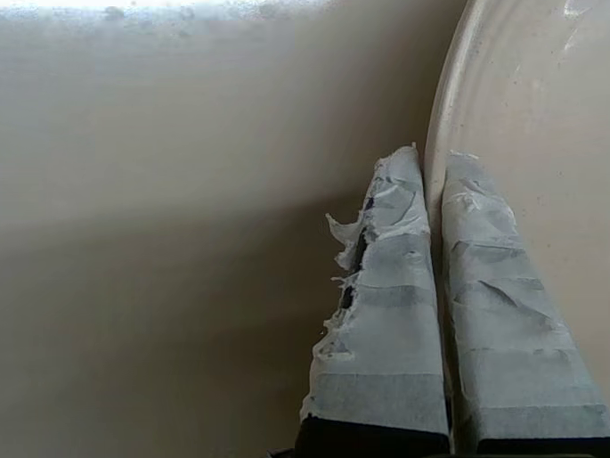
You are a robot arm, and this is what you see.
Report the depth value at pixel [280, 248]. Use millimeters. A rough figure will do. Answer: 196 mm
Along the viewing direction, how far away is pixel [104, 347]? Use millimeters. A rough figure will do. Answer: 185 mm
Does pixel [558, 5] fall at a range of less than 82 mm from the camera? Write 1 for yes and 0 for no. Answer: 0
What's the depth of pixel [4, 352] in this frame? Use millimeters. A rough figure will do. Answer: 175 mm
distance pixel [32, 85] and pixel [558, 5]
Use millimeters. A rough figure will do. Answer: 147 mm
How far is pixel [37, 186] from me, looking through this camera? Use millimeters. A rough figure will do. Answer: 171 mm
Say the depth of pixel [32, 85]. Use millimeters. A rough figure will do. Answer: 167 mm
